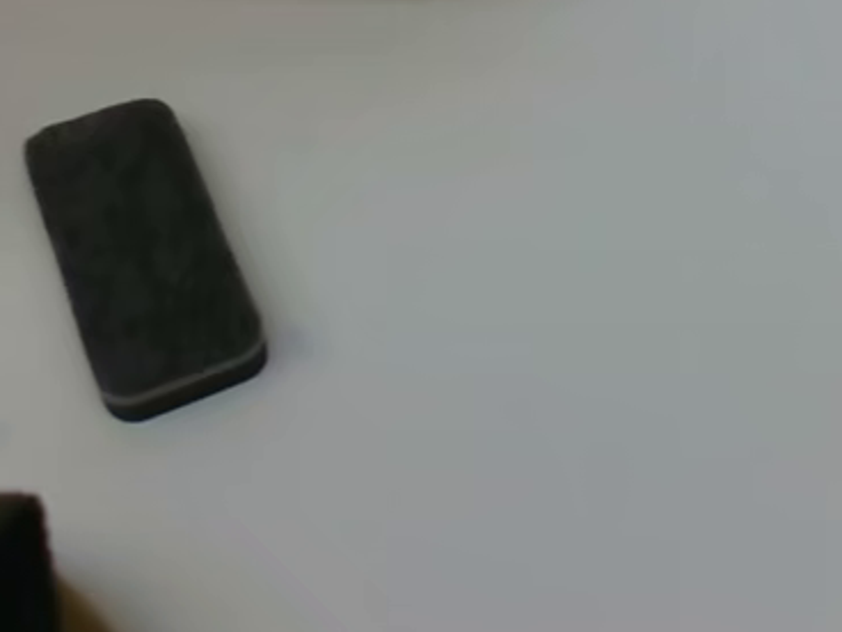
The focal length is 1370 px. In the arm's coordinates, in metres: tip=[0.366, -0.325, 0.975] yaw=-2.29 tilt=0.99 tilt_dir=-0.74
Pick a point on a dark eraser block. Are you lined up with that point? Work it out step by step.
Dark eraser block: at (147, 262)
Spot straight below the gripper: below the image
Gap right in the image ~ -0.114 m
Gap up in the image ~ 0.183 m
Image right, in the arm's axes = (cos(yaw), sin(yaw)) = (cos(-2.29), sin(-2.29)) = (-0.659, -0.752)
Image up, in the arm's axes = (-sin(yaw), cos(yaw)) = (0.752, -0.659)
Move = gap right * image right + gap up * image up = -0.114 * (-0.659, -0.752) + 0.183 * (0.752, -0.659) = (0.213, -0.035) m
New position = tip + move = (0.366, -0.325) + (0.213, -0.035) = (0.579, -0.360) m
Distance to move = sqrt(0.213**2 + (-0.035)**2) = 0.216 m
Lined up (within 0.02 m)? 0.216 >= 0.02, so no
